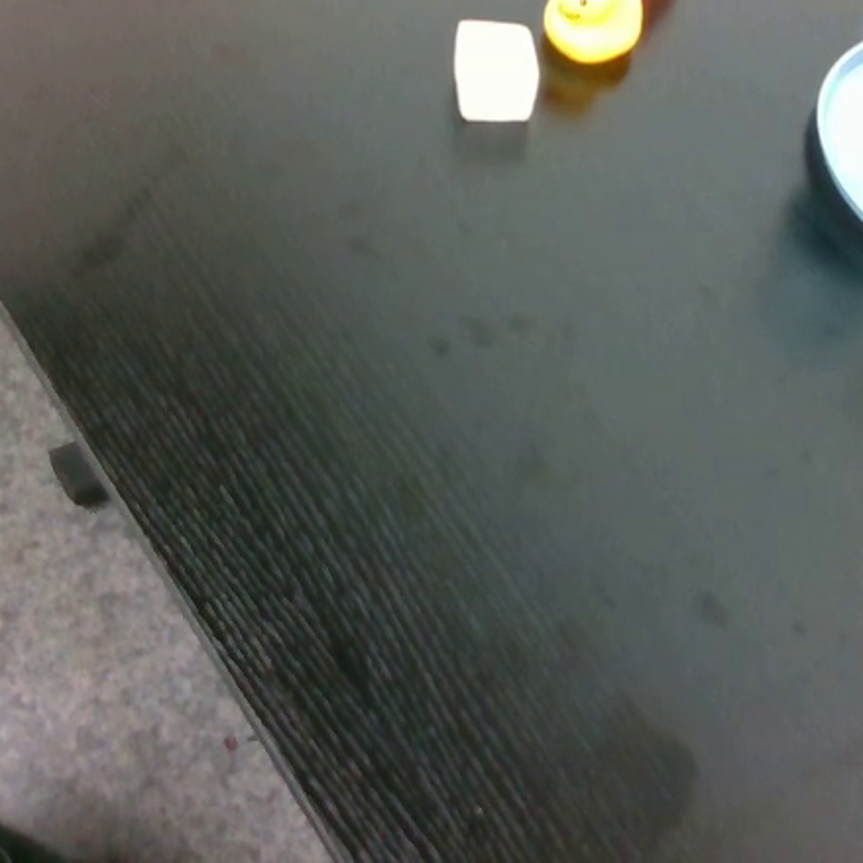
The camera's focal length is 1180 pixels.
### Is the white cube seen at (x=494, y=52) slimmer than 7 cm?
yes

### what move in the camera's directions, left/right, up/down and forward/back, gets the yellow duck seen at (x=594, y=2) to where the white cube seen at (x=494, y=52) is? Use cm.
left: 4.8 cm, down: 3.2 cm and back: 2.4 cm

